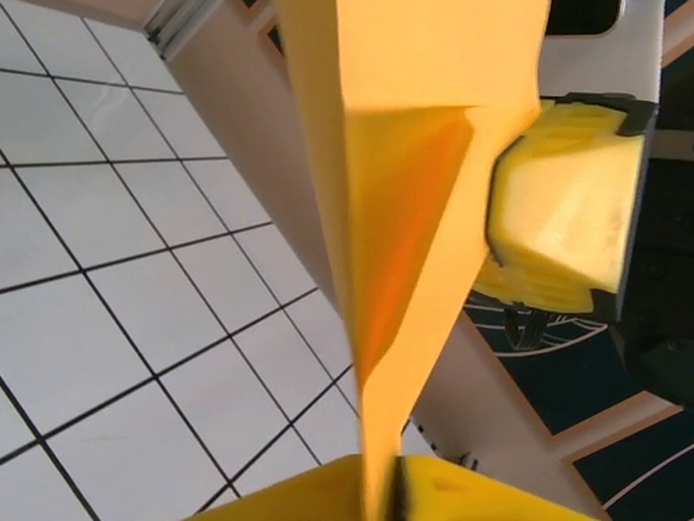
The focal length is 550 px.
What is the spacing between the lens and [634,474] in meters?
0.674

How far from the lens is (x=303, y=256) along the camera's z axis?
2.348 feet

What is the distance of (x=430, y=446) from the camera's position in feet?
2.381

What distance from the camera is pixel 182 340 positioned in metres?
0.475

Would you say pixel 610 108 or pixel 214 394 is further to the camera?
pixel 214 394

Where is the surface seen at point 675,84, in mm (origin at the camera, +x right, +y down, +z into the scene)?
(139, -75, 227)

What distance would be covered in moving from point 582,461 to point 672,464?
10.6cm

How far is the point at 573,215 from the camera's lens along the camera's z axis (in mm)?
112

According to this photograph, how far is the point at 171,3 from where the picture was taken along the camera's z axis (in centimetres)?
77.0

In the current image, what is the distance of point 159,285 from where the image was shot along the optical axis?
0.493 metres

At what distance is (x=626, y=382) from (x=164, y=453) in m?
0.545

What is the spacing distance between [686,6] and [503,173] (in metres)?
0.570

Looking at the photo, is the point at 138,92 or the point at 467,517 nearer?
the point at 467,517

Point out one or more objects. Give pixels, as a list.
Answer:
- paper (412,219)

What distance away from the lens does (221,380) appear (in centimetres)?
48.2

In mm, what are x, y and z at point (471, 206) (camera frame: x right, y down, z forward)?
(22, -10, 98)

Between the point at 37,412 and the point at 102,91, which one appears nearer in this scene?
the point at 37,412

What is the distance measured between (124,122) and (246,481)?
1.264 feet
